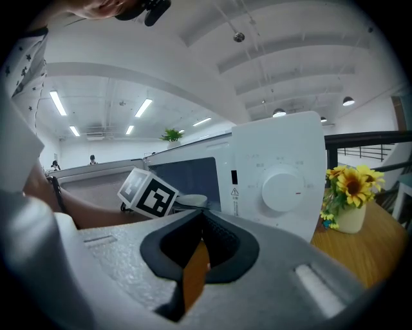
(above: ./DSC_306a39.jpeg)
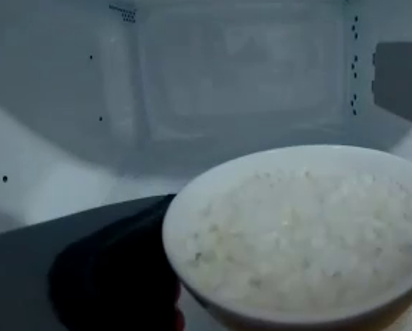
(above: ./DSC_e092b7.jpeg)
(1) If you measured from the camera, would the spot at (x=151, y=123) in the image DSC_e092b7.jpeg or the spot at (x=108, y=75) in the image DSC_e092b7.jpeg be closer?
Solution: the spot at (x=108, y=75) in the image DSC_e092b7.jpeg
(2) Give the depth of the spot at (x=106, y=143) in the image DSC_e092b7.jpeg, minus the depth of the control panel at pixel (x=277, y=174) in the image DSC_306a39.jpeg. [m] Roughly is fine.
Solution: 0.2 meters
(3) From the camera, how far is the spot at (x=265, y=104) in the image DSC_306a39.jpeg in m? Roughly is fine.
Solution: approx. 3.8 meters
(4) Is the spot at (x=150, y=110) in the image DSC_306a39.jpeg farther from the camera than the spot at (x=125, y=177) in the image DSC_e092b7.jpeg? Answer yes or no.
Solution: yes
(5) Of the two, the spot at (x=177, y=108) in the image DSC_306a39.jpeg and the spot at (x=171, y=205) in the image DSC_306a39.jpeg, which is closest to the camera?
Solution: the spot at (x=171, y=205) in the image DSC_306a39.jpeg
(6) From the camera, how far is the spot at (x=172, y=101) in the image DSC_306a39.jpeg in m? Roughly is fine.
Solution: approx. 3.4 meters
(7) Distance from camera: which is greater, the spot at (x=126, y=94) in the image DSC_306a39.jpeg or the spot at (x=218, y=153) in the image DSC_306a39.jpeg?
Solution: the spot at (x=126, y=94) in the image DSC_306a39.jpeg
